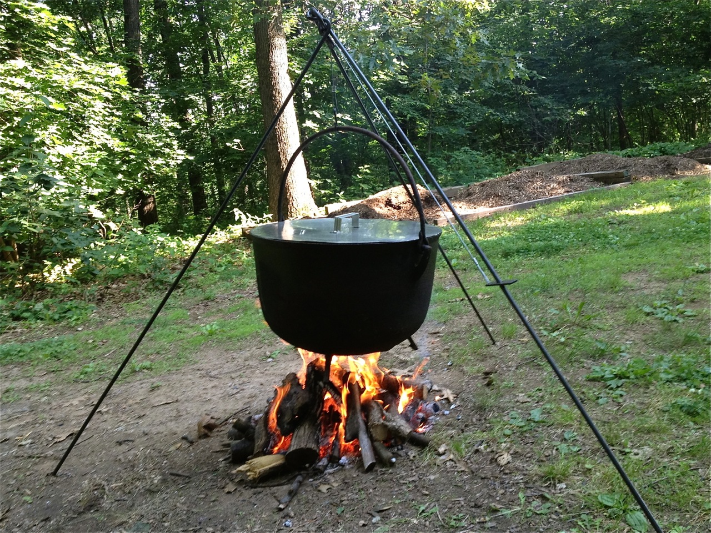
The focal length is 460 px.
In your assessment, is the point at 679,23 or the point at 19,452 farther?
the point at 679,23

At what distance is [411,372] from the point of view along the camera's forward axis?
3.21 metres

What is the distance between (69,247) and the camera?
5.77 m

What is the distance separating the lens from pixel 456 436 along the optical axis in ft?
7.89

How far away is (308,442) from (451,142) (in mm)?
13516

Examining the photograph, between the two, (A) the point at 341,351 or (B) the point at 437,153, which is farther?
(B) the point at 437,153

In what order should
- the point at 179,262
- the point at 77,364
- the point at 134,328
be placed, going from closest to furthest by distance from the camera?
the point at 77,364, the point at 134,328, the point at 179,262

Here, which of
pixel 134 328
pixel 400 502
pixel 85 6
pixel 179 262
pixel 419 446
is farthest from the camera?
pixel 85 6

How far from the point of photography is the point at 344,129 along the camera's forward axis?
2.28 m

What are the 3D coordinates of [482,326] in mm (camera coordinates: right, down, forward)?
(1049, 498, 3770)

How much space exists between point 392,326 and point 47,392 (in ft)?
9.93

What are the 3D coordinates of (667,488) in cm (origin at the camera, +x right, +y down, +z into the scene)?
(127, 90, 185)

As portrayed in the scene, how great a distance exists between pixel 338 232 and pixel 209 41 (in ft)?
40.9

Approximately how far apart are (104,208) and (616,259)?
7911mm

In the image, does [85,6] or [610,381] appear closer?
[610,381]

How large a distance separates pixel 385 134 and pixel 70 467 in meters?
13.2

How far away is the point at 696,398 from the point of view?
2.37m

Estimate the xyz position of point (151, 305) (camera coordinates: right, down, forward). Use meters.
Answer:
(-2.45, 0.46, 5.48)

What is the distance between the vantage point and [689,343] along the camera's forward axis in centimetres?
290

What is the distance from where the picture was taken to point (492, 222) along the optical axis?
7.04m

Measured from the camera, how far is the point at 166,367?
3.77 metres

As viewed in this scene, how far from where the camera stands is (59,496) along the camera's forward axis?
2268 mm

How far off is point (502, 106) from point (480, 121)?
1.04 m
